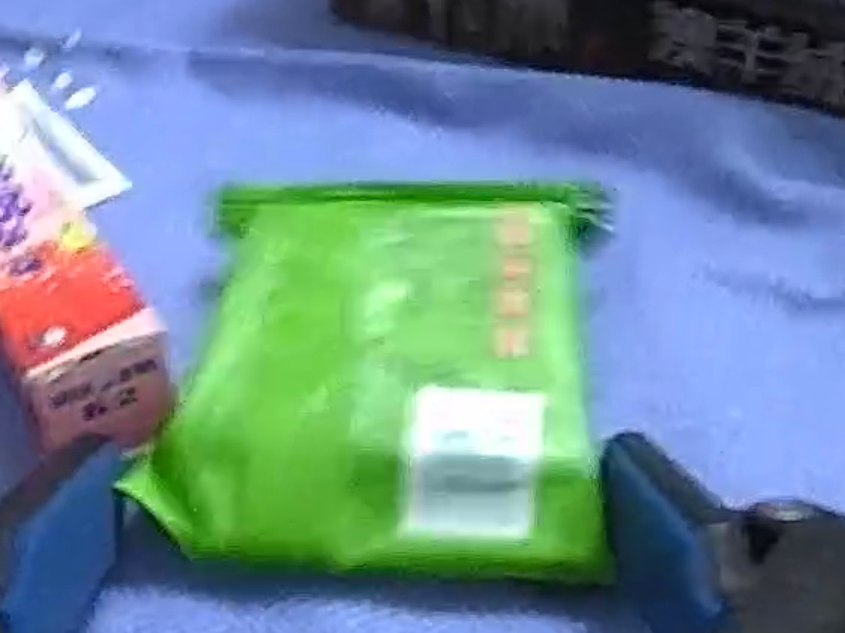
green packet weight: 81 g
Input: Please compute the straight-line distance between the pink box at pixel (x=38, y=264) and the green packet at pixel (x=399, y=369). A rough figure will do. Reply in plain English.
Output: Straight-line distance, the pink box at pixel (x=38, y=264) to the green packet at pixel (x=399, y=369): 6 centimetres.
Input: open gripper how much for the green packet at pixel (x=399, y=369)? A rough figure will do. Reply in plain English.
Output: A gripper closing on the green packet at pixel (x=399, y=369) needs an opening of about 5 centimetres.
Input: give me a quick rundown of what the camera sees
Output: A shiny packet lies on a rumpled blue cloth between the gripper's jaws. A colourful printed carton is at the left edge, and a dark item with pale lettering is at the top right. The image is a bit blurry.
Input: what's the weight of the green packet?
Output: 81 g
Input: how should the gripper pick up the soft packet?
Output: Gently, without squeezing hard
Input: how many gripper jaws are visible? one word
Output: Two
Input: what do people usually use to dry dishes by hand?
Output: A tea towel
